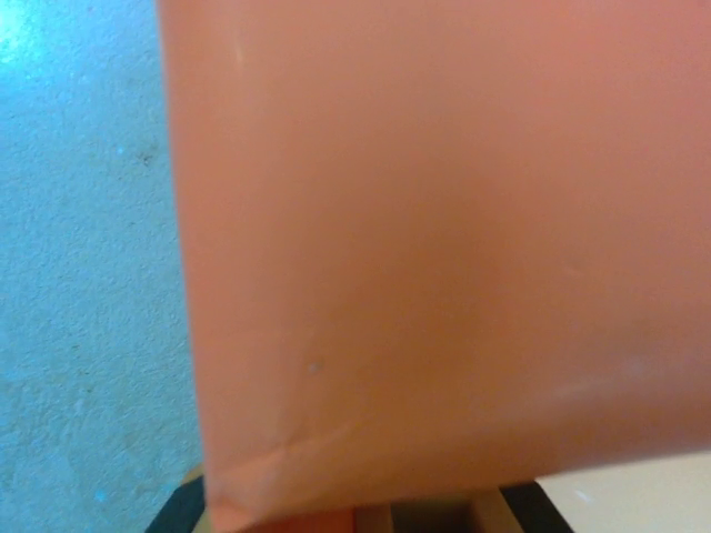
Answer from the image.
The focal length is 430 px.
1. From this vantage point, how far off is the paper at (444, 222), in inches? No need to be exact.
4 in
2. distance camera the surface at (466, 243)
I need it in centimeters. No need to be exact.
9 cm
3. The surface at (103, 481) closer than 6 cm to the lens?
no
